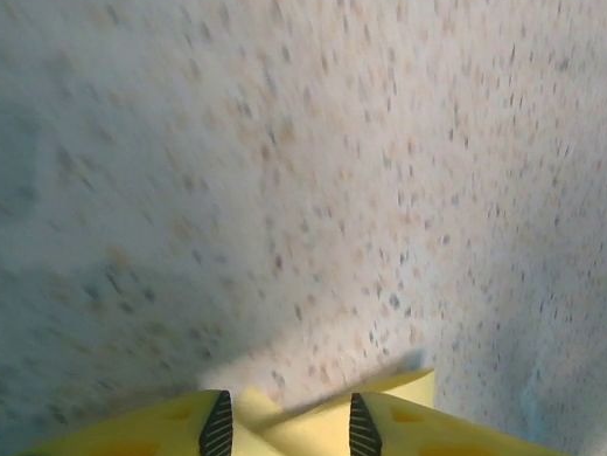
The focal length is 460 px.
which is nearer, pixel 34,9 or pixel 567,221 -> Pixel 34,9
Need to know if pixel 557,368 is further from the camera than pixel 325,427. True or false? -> True
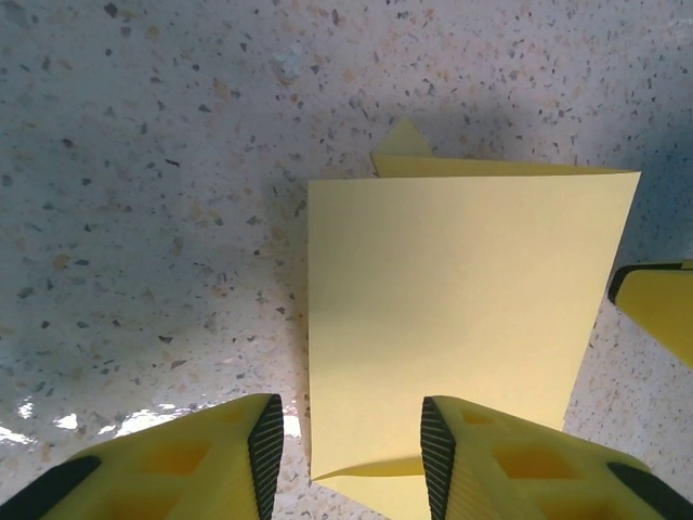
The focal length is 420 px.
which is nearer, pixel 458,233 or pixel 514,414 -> Pixel 458,233
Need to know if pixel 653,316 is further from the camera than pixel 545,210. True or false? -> True
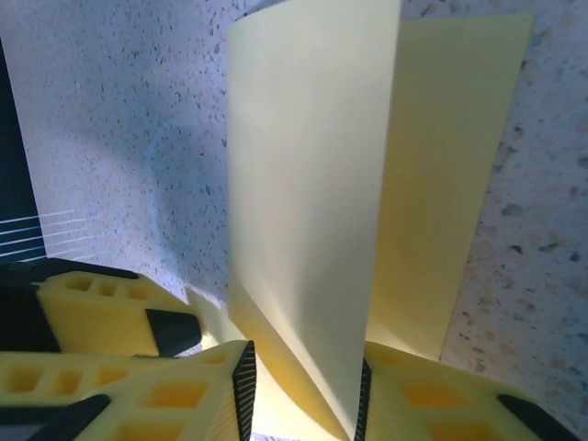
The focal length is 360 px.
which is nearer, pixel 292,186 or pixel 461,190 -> Pixel 461,190
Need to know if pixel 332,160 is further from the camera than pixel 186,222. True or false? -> False
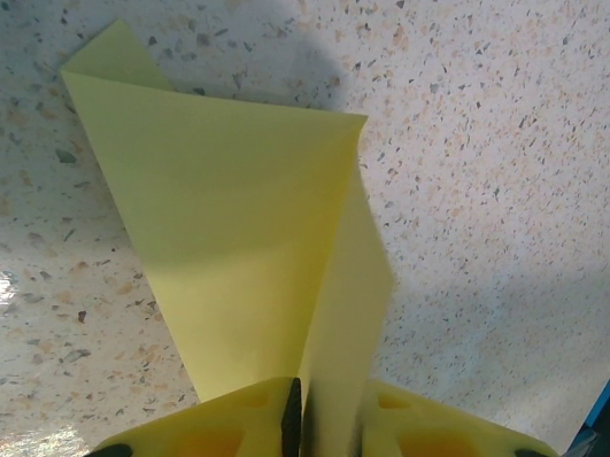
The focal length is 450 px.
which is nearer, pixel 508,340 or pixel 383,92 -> Pixel 383,92
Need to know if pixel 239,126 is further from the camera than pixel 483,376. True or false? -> False
